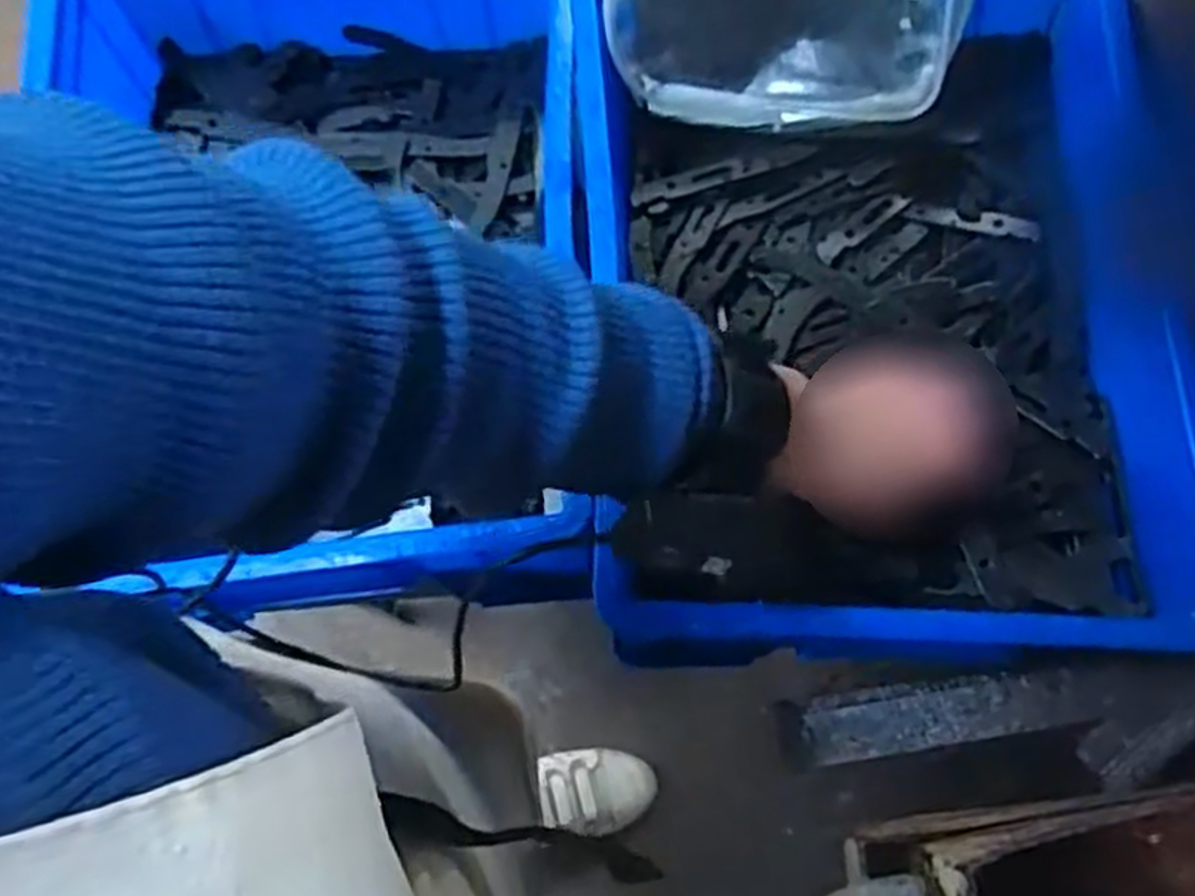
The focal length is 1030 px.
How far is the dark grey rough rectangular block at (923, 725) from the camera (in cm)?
52.8
